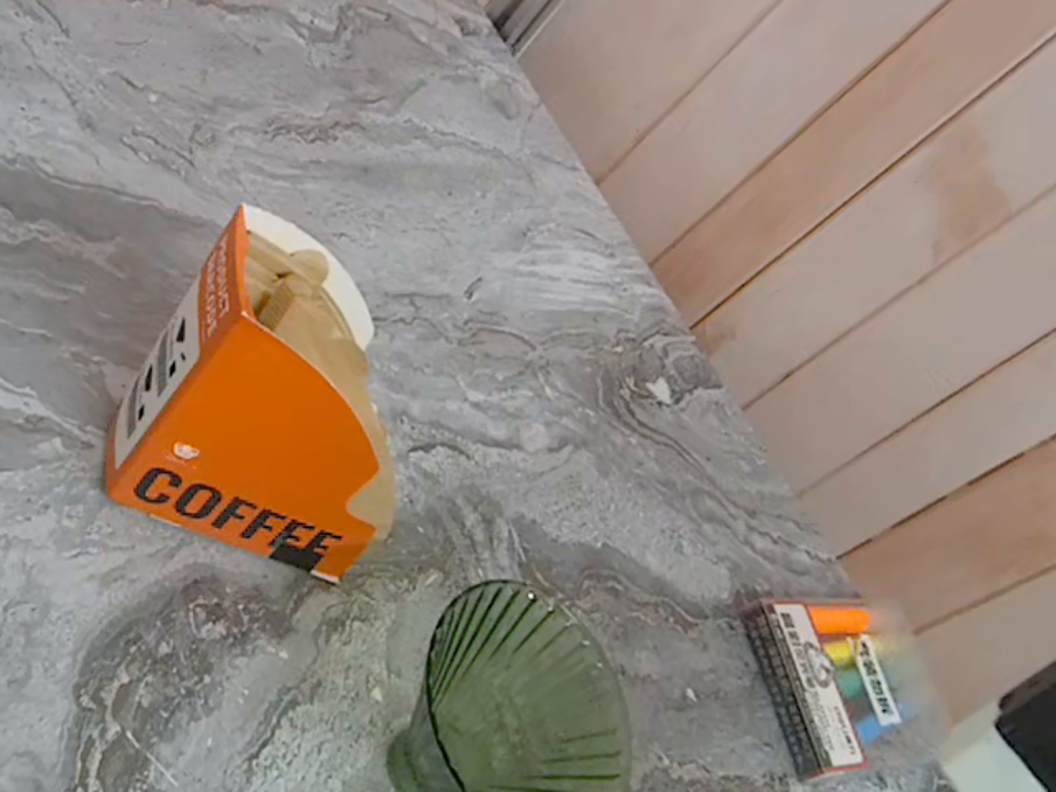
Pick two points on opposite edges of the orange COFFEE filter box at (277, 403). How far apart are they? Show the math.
True size ≈ 12.1 cm
Edge pixels: (226, 541), (333, 255)
Apparent size = √((333 - 226)² + (541 - 255)²) = 305 px
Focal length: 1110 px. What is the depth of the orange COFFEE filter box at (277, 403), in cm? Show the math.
Distance from the camera = focal length · true size / apparent size = 1110 · 12.1 / 305 = 44.0 cm
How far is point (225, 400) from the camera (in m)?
0.407
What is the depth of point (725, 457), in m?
0.713
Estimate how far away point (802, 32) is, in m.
0.737
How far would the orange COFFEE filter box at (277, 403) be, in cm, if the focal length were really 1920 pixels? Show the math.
Distance from the camera = focal length · true size / apparent size = 1920 · 12.1 / 305 = 76.2 cm
